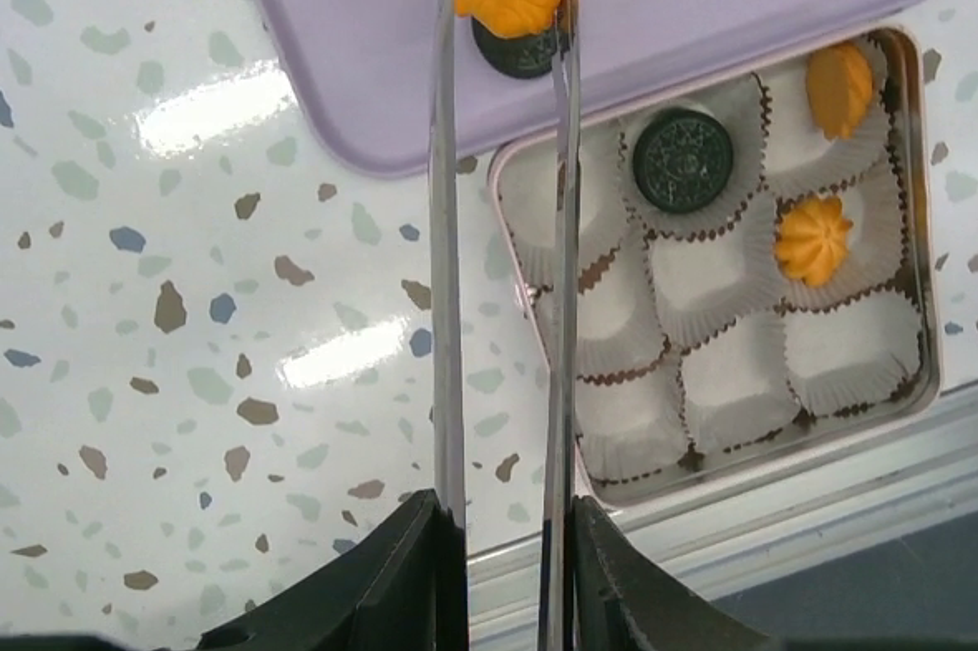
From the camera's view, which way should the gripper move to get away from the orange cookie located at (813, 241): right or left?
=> left
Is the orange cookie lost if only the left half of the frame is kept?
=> yes
